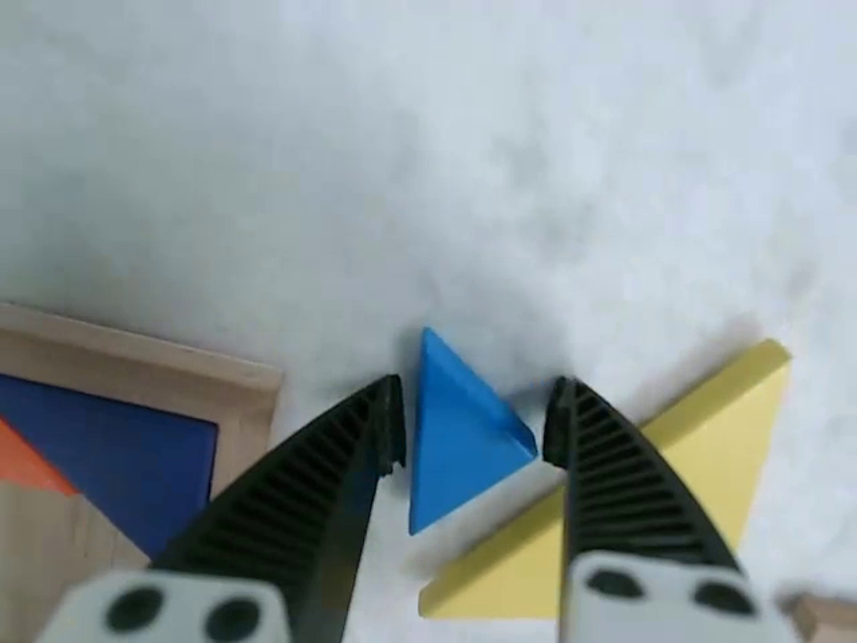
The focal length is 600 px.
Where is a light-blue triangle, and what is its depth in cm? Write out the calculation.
Position in the image: (454, 449)
Endpoints: (413, 431), (535, 436)
Span in pixels = √((535 − 413)² + (436 − 431)²) = 122 px
True span ≈ 2.4 cm
Distance from the camera = focal length × true span / span in pixels = 600 × 2.4 / 122 = 11.8 cm
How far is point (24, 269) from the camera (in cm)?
11.0
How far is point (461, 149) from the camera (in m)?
0.10
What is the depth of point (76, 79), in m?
0.10
